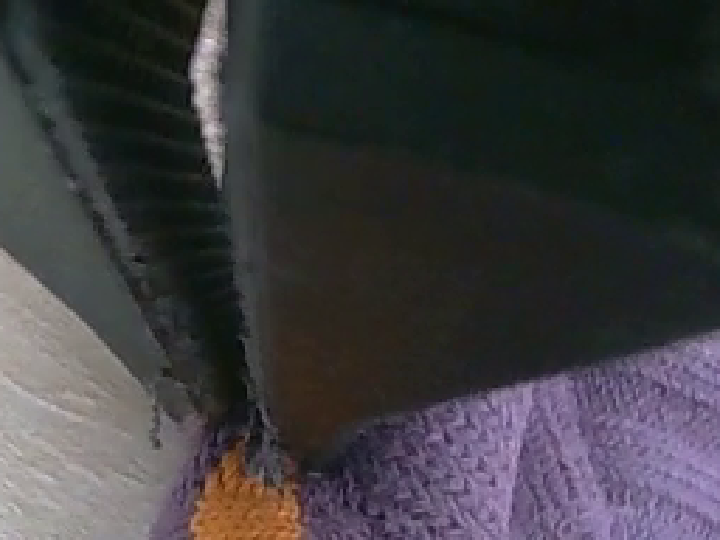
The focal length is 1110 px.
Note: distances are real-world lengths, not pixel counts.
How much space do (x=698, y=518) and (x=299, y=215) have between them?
0.096 metres

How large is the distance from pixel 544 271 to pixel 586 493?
0.083m

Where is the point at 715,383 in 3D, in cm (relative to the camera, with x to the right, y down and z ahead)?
(4.1, 1.3, 13.0)

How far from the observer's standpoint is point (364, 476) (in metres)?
0.085

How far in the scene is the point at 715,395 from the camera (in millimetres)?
130

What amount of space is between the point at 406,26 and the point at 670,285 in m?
0.012

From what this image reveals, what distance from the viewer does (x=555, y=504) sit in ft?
0.368

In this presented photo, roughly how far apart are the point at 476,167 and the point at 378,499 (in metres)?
0.056

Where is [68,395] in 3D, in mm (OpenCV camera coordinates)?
(-29, 13, 110)

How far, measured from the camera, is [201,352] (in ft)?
0.239

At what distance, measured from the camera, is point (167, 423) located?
11.3cm

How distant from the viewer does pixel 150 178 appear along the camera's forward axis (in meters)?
0.054

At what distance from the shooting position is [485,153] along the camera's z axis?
32 millimetres

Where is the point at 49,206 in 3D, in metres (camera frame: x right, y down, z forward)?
(-0.015, -0.003, 0.054)

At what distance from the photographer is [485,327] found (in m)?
0.045

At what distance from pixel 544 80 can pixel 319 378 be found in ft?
0.115

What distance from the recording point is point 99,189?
5.1 centimetres
